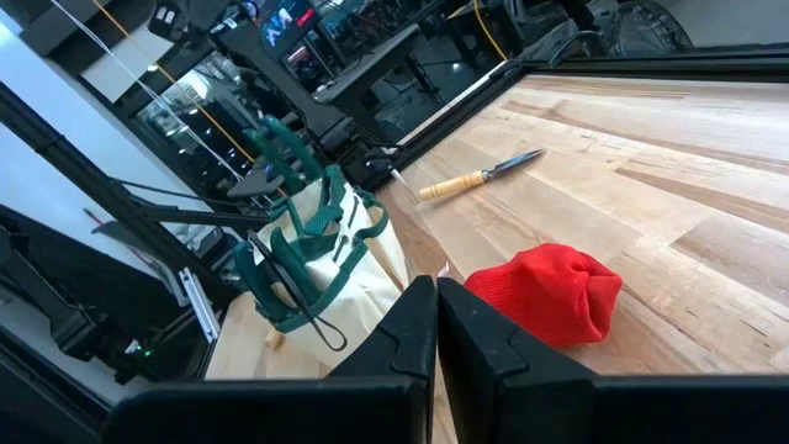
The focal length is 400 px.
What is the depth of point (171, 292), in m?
3.055
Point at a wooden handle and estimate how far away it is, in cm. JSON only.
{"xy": [459, 184], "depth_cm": 53.7}
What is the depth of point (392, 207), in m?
0.656
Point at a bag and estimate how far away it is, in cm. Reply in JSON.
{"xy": [329, 239], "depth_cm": 32.6}
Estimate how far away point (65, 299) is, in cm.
76.8
